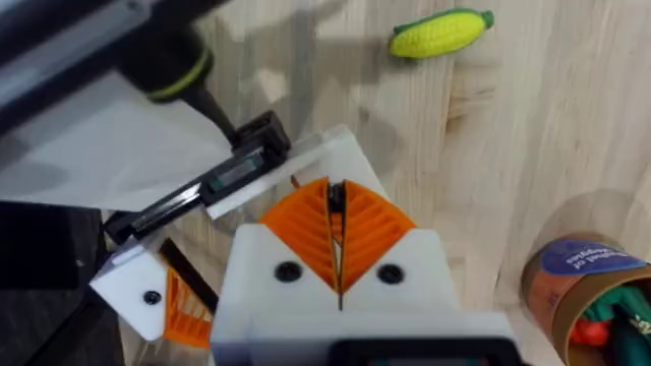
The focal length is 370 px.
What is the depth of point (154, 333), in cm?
22.6
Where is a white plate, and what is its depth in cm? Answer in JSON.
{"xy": [336, 153], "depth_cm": 19.4}
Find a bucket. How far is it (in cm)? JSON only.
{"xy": [575, 290], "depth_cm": 36.0}
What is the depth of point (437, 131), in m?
0.384
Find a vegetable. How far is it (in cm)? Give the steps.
Location: (442, 34)
Edges: (388, 47), (495, 19)
Apparent size = √((495 − 388)² + (47 − 19)²) = 111 px
Physical size ≈ 9.5 cm
Depth = focal length × physical size ÷ apparent size = 370 × 9.5 ÷ 111 = 31.7 cm
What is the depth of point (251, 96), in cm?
36.3
